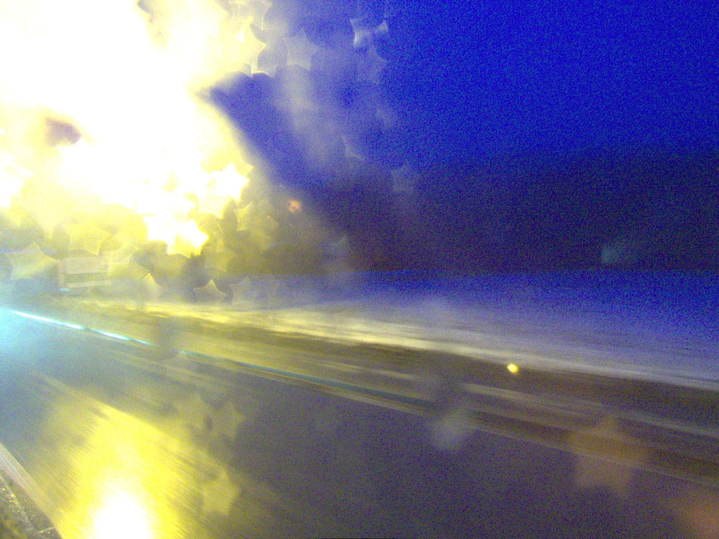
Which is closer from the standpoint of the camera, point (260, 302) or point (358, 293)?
point (260, 302)

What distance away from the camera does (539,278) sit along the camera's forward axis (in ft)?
109

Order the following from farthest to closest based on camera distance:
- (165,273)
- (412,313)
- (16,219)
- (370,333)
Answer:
(16,219) > (165,273) > (412,313) > (370,333)

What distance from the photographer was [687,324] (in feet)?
34.5

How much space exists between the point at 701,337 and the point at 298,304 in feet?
44.8

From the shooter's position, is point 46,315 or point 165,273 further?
point 165,273

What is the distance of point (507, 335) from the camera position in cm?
945

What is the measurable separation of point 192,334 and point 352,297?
1173 centimetres

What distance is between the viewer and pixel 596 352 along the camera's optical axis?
7.50 m

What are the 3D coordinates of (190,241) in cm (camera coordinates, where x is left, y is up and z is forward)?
(2574, 421, 6889)

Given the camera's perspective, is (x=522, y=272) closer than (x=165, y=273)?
Yes

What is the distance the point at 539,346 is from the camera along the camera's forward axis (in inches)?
323

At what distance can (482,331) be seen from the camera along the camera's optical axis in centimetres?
969

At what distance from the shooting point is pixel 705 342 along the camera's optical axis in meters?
8.09

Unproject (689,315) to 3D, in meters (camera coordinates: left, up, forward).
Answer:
(-9.21, -1.26, 12.42)

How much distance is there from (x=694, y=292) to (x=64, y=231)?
7769cm

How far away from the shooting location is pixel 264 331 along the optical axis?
30.3ft

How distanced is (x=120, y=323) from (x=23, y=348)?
114 inches

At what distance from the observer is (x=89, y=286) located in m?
23.5

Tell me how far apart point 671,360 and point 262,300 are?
16970 mm

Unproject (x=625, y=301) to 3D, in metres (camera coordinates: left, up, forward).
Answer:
(-9.53, -1.10, 15.93)

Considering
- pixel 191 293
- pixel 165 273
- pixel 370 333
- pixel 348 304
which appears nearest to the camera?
pixel 370 333

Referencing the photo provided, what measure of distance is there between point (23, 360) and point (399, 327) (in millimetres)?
7581
